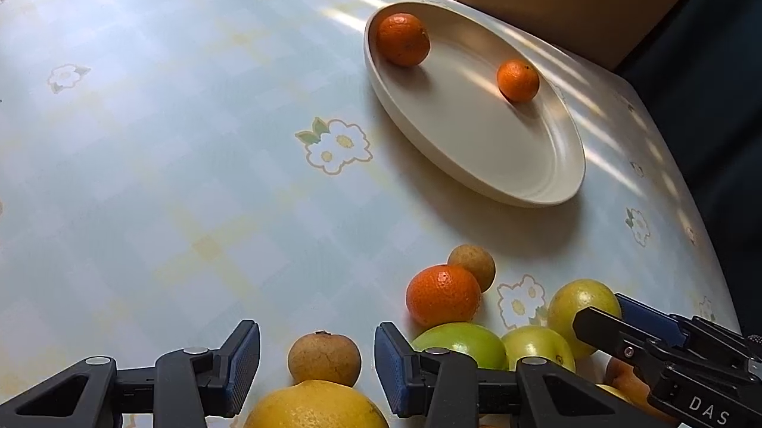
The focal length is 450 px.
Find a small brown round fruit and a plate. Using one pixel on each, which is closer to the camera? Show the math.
Small brown round fruit: pixel (324, 356), depth ≈ 16.6 cm
Plate: pixel (517, 155), depth ≈ 30.9 cm
Depths: 16.6 < 30.9
Answer: small brown round fruit
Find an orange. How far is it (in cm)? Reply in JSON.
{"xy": [444, 291], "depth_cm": 19.4}
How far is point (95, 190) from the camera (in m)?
0.192
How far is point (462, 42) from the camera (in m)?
0.355
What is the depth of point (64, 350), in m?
0.155
